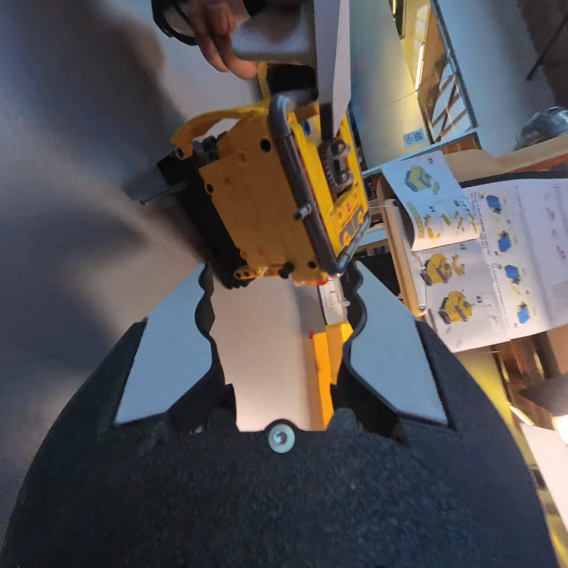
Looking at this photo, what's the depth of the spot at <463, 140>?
3.499 meters, roughly.
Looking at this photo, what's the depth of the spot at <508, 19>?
3.151 meters, roughly.
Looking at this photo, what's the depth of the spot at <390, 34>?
3.886 meters, roughly.
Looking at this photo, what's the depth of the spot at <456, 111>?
3.758 meters, roughly.
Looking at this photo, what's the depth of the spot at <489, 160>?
0.446 meters, roughly.
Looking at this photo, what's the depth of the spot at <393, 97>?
3.846 meters, roughly.
